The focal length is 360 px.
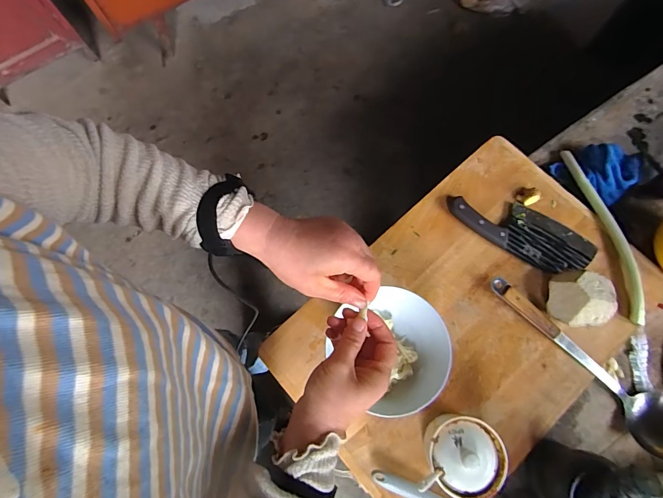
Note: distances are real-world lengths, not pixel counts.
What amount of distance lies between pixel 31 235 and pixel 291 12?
1.734 meters

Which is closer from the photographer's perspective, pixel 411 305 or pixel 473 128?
pixel 411 305

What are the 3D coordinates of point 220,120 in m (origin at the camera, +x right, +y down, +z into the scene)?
(-0.464, -0.534, 1.507)

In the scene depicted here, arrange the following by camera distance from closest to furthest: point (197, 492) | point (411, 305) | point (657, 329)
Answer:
1. point (197, 492)
2. point (411, 305)
3. point (657, 329)

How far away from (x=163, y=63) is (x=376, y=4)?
985 millimetres

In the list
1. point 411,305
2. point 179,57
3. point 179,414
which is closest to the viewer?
point 179,414

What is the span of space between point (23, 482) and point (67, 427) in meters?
0.026

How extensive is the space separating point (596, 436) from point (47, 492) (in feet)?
2.239

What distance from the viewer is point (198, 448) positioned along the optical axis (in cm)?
29.3

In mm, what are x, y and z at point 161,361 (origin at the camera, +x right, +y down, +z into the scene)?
(-118, 78, 251)

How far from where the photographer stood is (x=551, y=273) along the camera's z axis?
59.0 cm

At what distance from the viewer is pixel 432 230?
0.624 meters

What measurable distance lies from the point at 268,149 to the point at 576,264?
117.5 centimetres

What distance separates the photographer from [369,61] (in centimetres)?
155.9

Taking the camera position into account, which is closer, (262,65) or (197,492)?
(197,492)

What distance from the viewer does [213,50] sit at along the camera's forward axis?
1.584 metres

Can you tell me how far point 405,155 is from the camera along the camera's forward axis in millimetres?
1407

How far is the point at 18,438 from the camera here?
16.8cm

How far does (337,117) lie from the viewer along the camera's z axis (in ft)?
4.845

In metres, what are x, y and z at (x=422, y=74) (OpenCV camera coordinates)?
(0.383, -0.731, 1.516)

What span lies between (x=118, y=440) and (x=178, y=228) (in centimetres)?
19.1

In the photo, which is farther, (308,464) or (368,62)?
(368,62)

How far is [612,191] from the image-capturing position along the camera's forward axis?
625 mm
